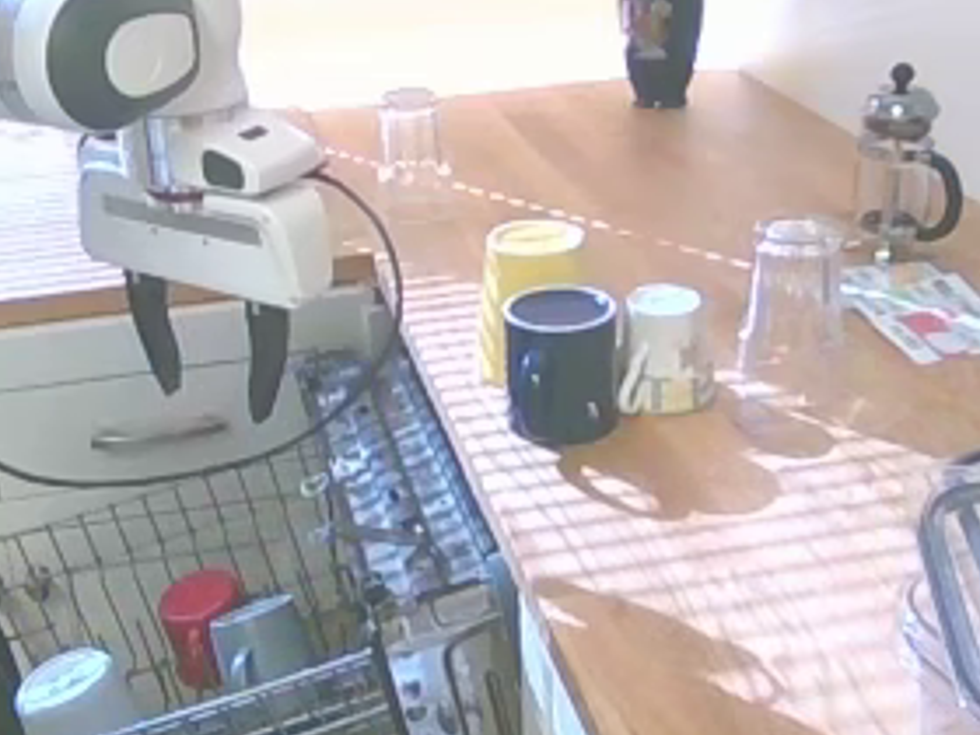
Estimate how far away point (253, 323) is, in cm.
90.6
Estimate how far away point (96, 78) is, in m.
0.753
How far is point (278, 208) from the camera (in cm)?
84.7
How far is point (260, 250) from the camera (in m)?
0.868
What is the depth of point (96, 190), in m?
0.938
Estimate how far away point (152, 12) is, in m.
0.770
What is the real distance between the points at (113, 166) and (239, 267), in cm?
12.0
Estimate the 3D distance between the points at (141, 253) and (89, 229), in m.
0.051
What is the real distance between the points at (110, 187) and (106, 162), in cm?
1.7
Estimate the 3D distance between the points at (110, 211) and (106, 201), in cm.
0.8
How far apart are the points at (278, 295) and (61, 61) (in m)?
0.209
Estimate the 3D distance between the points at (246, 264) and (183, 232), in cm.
5.5
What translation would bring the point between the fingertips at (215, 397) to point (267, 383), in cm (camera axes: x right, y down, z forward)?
4.2, -1.2, -3.7
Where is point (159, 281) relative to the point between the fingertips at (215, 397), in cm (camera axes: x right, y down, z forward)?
-3.7, -8.2, -1.2
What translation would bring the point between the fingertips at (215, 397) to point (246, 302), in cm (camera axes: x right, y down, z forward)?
3.1, -6.7, -6.8
